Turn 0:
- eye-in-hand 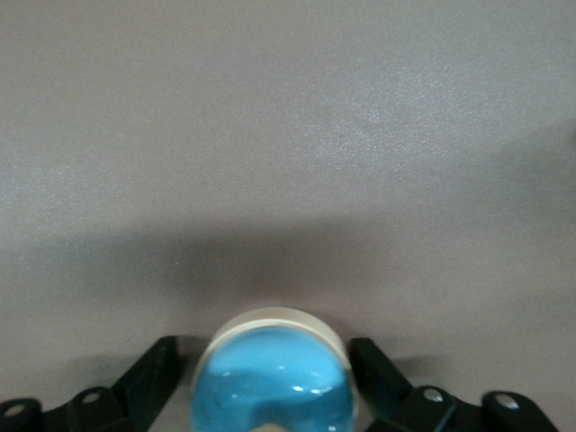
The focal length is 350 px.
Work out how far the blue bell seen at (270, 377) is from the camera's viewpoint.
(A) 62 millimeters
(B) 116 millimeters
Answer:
(B)
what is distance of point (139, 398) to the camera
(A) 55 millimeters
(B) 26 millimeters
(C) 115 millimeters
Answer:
(C)
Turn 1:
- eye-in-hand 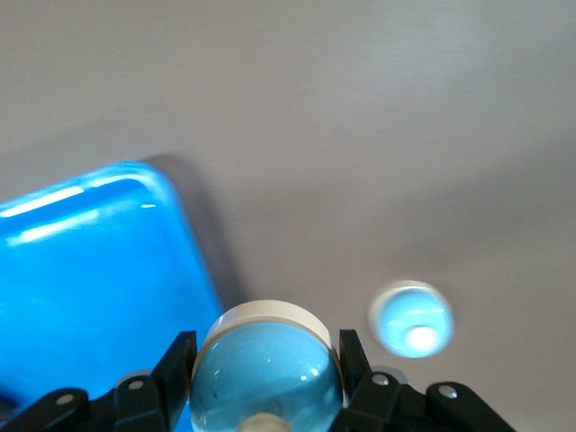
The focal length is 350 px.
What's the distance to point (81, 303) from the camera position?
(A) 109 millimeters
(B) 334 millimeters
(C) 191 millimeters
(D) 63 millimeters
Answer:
(B)
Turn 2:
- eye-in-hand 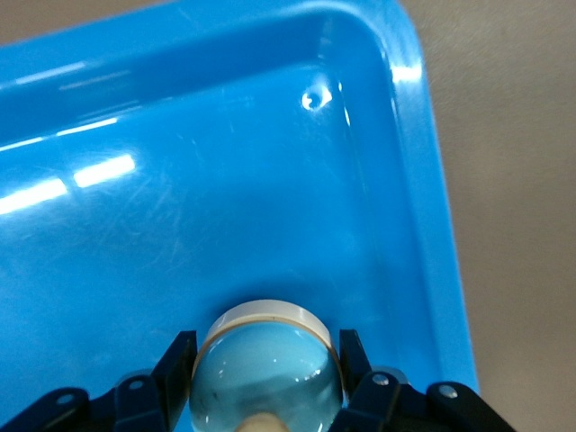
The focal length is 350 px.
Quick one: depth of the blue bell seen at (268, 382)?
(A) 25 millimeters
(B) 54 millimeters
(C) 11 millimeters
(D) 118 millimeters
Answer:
(D)
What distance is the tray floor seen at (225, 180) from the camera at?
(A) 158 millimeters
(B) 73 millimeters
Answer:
(A)
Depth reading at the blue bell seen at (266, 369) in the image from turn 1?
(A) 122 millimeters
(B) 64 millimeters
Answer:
(A)
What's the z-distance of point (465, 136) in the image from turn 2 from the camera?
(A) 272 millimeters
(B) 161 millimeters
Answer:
(B)
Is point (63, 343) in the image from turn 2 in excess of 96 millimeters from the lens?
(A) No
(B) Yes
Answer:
(B)
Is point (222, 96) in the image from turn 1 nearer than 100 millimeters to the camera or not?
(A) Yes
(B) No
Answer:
(B)
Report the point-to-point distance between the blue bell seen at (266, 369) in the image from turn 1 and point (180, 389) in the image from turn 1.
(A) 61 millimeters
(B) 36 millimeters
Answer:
(B)
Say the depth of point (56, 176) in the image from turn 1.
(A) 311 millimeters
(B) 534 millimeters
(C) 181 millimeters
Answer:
(A)
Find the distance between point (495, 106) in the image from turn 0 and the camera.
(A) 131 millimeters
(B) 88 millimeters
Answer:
(A)
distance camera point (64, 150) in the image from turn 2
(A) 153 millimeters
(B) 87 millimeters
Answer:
(A)
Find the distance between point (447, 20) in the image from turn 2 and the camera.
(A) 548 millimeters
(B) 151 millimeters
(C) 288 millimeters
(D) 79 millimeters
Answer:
(B)
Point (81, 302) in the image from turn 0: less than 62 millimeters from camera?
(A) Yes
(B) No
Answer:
(B)
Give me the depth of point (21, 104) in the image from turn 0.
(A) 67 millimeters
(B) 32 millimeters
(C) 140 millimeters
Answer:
(C)
